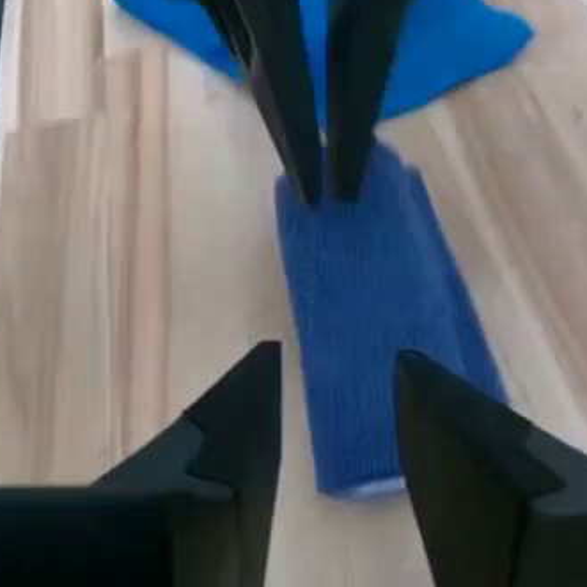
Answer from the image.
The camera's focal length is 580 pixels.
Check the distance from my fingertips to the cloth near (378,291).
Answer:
5.0 cm
